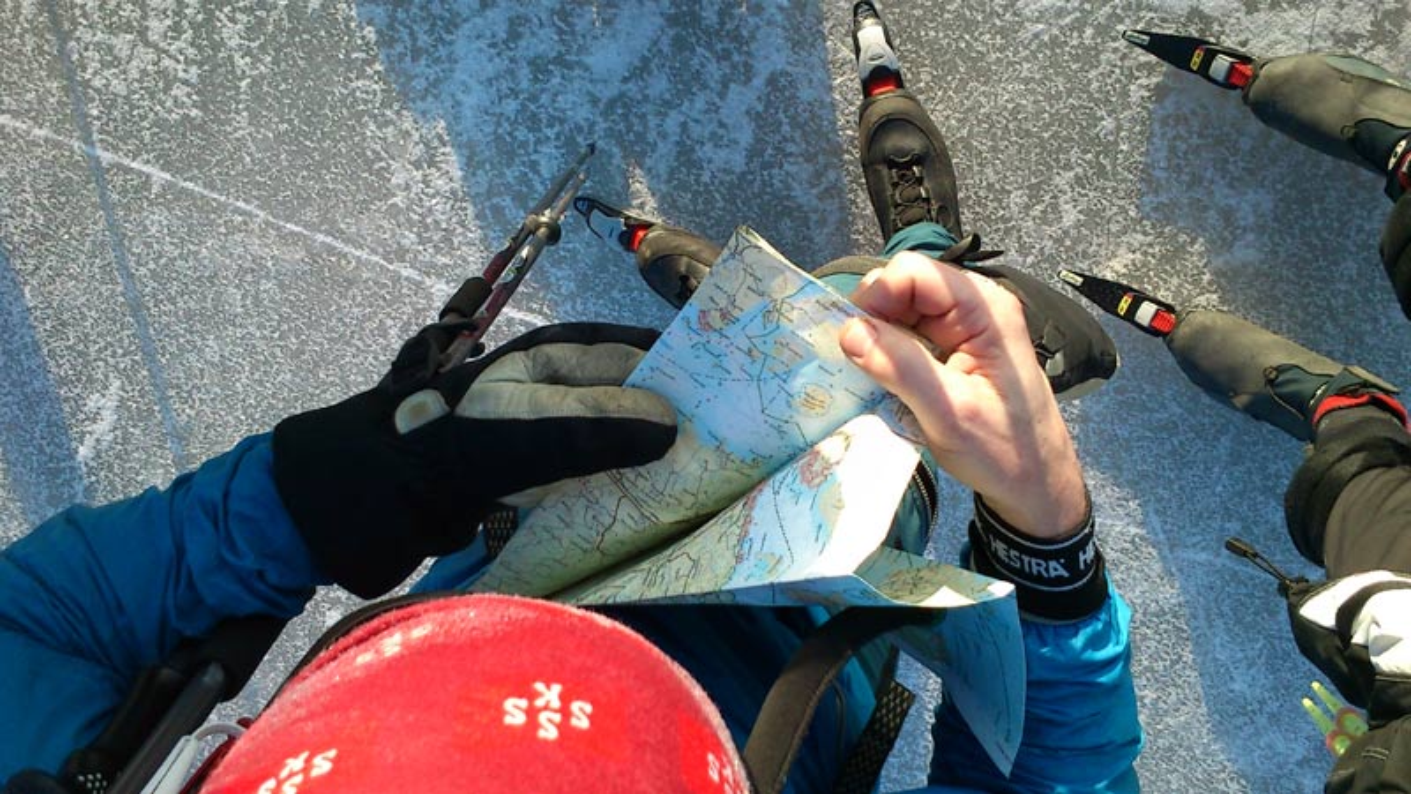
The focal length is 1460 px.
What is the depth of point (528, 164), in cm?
137.6
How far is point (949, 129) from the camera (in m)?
1.336
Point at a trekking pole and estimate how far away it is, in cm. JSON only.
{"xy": [510, 265], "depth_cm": 113.9}
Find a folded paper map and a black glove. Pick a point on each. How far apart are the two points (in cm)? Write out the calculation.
Folded paper map: pixel (775, 489), depth ≈ 83.4 cm
Black glove: pixel (464, 454), depth ≈ 88.7 cm
Gap across the image ≈ 18.7 cm
Depth gap = 88.7 − 83.4 = 5.3 cm
Total distance = √(gap across the image² + depth gap²) = √(18.7² + 5.3²) = 19.4 cm
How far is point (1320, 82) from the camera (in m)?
1.203
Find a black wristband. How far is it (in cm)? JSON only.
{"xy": [1041, 567], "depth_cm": 84.0}
